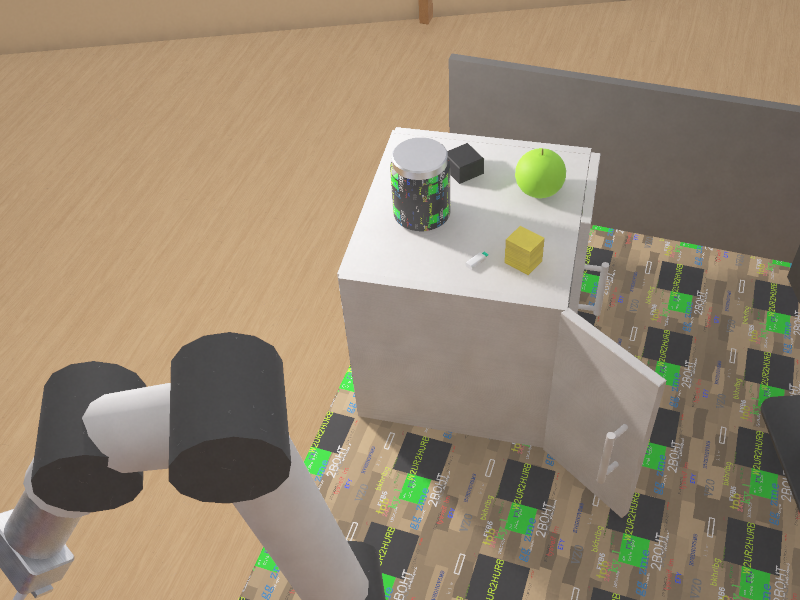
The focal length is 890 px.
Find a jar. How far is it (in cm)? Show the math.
Position in the image: (420, 184)
Opposite edges: (419, 137), (421, 230)
Size in pixels = √((421 - 419)² + (230 - 137)²) = 93 px
Physical size ≈ 12.4 cm
Distance from the camera = focal length × physical size / size in pixels = 890 × 12.4 / 93 = 118.7 cm
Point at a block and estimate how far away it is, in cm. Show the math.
Position in the image: (465, 163)
Opposite edges: (458, 146), (472, 178)
Size in pixels = √((472 - 458)² + (178 - 146)²) = 35 px
Physical size ≈ 5.1 cm
Distance from the camera = focal length × physical size / size in pixels = 890 × 5.1 / 35 = 129.7 cm
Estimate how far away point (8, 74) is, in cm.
358.8
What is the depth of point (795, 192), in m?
1.668
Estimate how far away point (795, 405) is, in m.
1.379
